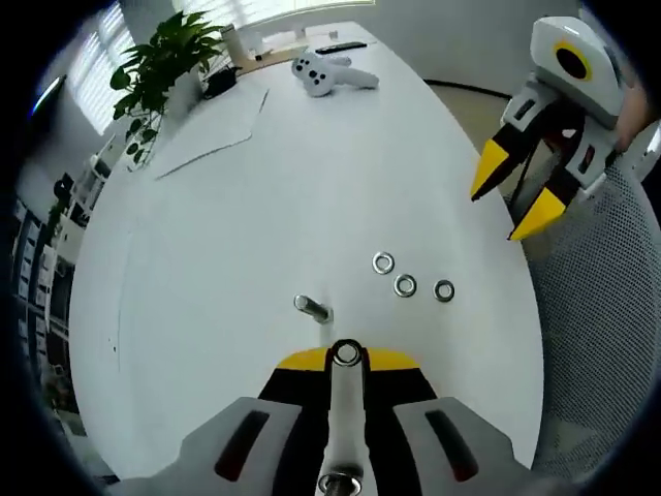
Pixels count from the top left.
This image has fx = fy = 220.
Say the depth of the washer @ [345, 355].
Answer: 126mm.
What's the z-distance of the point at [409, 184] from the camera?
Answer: 219mm.
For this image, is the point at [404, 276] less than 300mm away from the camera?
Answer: Yes.
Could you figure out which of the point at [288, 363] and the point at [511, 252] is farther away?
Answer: The point at [511, 252].
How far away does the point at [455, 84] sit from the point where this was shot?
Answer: 1562mm.
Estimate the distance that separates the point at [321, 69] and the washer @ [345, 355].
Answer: 418mm.
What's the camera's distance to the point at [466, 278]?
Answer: 173mm.
